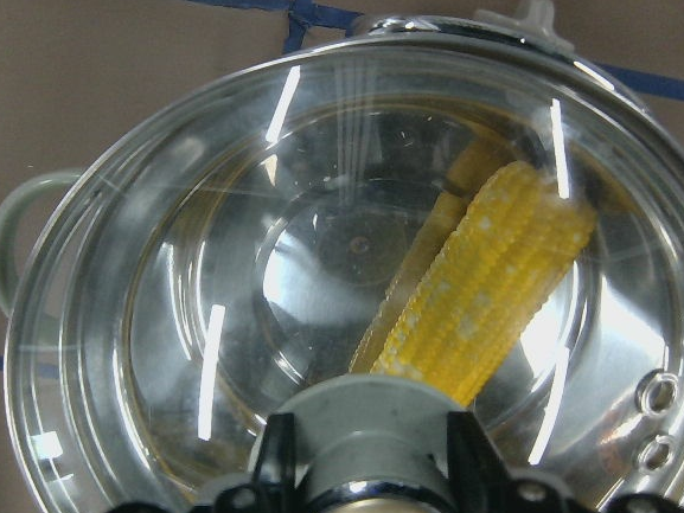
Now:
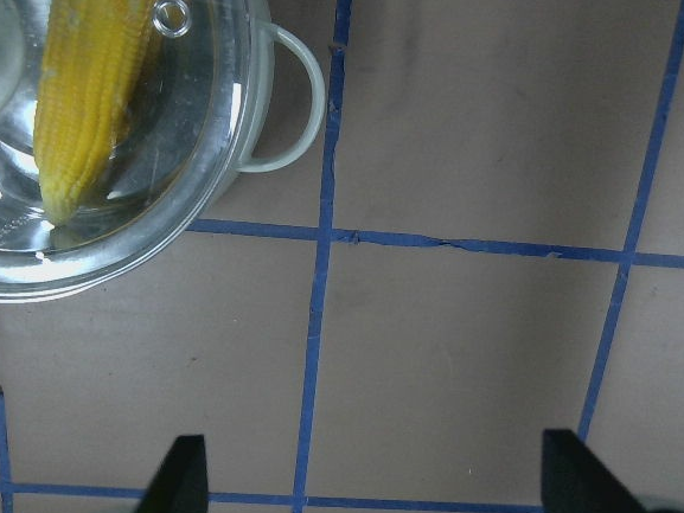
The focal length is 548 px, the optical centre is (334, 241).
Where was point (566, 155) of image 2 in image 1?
out of view
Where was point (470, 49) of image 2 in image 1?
out of view
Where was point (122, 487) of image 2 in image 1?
out of view
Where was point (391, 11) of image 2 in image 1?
out of view
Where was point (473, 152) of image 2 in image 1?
out of view
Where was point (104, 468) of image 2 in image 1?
out of view
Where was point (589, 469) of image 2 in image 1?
on the gripper
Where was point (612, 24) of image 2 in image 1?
out of view
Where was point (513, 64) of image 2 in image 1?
out of view
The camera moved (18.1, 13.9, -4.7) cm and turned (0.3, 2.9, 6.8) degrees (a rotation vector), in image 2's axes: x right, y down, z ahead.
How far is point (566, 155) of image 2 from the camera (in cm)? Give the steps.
Same point in image 1: out of view, so can't triangulate
Estimated depth ≈ 40.1 cm
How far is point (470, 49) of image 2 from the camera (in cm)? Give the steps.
Same point in image 1: out of view, so can't triangulate
Estimated depth ≈ 37.7 cm
